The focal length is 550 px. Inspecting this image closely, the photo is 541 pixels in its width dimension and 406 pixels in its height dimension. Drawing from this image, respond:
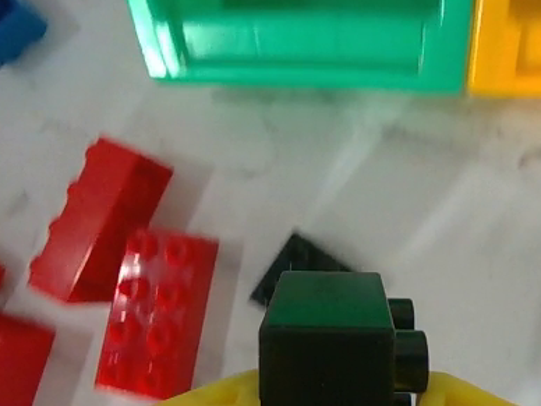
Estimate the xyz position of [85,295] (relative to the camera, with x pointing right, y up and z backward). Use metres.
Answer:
(-0.070, -0.035, -0.221)

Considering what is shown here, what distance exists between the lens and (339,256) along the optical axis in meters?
0.219

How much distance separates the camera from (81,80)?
0.863 feet

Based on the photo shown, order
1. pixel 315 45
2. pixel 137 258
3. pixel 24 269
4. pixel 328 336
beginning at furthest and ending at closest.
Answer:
pixel 24 269 → pixel 137 258 → pixel 315 45 → pixel 328 336

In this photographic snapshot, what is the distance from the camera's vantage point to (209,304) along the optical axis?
0.755 ft

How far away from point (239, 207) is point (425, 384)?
16.0cm

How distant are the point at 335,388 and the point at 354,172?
0.507 feet

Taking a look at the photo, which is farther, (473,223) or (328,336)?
(473,223)

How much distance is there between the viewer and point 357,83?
0.200 m

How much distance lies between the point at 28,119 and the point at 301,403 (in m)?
0.232

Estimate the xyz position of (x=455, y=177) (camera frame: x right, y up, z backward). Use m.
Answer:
(0.074, 0.010, -0.212)

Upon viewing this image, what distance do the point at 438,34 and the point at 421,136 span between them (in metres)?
0.051

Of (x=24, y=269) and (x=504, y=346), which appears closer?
(x=504, y=346)

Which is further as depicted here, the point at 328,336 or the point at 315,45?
the point at 315,45

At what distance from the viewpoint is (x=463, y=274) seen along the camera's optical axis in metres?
0.206

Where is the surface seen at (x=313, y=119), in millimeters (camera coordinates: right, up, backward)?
(18, 35, -231)

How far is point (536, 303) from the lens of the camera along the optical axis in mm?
197

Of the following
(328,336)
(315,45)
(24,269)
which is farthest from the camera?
(24,269)

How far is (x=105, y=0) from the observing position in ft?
0.876

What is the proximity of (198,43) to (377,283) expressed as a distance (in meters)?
0.142

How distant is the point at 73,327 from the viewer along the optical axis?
0.244 meters

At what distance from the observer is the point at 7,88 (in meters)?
0.272
